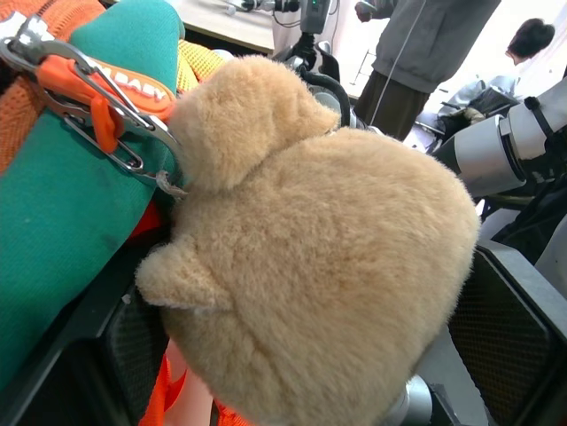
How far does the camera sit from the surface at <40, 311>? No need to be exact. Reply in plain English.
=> The distance between the lens and the surface at <40, 311> is 6 cm.
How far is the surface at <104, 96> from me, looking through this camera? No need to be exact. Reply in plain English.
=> In camera coordinates, the surface at <104, 96> has a depth of 7 cm.
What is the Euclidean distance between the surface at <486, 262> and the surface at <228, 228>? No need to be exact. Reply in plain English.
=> The straight-line distance between the surface at <486, 262> and the surface at <228, 228> is 5 cm.
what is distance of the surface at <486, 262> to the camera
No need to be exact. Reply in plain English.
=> Measured from the camera, the surface at <486, 262> is 7 cm away.
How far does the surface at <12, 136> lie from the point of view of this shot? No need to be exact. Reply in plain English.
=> The estimated depth of the surface at <12, 136> from the camera is 7 cm.
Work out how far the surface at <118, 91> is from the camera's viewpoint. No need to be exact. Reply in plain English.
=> In this image, the depth of the surface at <118, 91> is roughly 7 cm.
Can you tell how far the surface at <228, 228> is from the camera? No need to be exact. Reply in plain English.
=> The distance between the lens and the surface at <228, 228> is 7 cm.
